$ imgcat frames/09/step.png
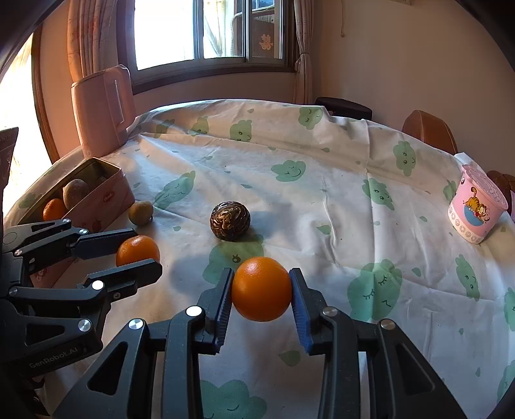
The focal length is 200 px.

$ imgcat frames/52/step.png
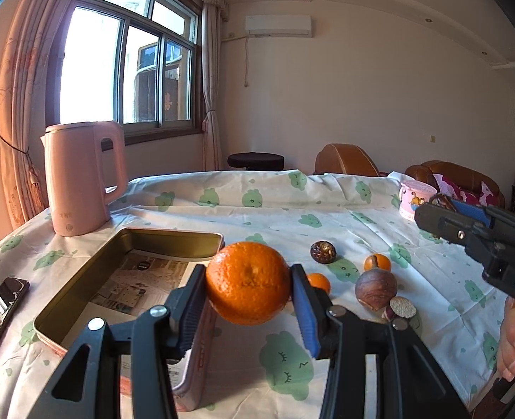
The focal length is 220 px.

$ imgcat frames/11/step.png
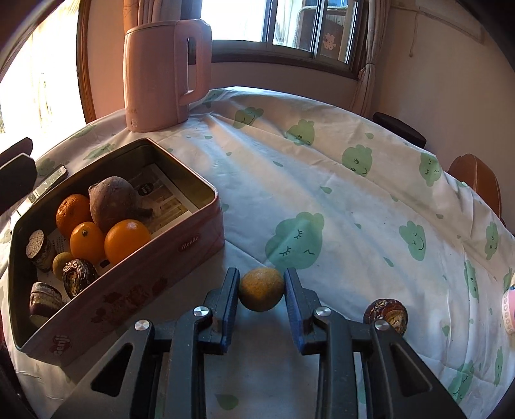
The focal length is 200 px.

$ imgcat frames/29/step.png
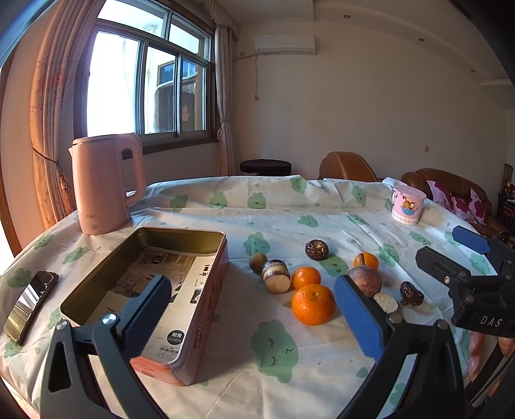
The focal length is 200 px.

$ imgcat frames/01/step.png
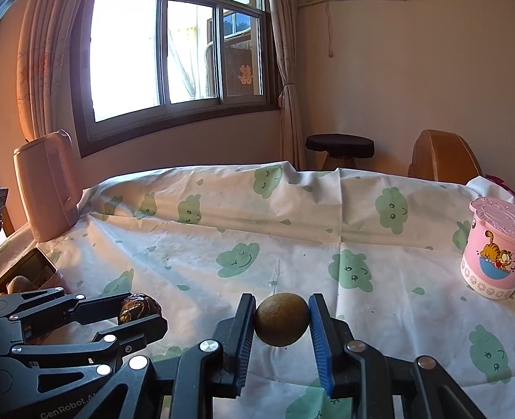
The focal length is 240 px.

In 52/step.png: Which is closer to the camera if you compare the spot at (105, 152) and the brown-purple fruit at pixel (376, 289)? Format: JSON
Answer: {"result": "brown-purple fruit at pixel (376, 289)"}
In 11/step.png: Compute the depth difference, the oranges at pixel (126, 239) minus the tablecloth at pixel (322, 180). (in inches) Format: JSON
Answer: {"result_in": -4.3}
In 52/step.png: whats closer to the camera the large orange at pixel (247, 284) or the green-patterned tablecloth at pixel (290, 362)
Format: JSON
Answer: {"result": "large orange"}
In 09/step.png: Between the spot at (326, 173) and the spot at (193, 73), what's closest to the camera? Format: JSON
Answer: {"result": "spot at (326, 173)"}
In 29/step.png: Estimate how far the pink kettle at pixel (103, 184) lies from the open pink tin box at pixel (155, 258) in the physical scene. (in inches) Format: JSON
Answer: {"result_in": 8.6}
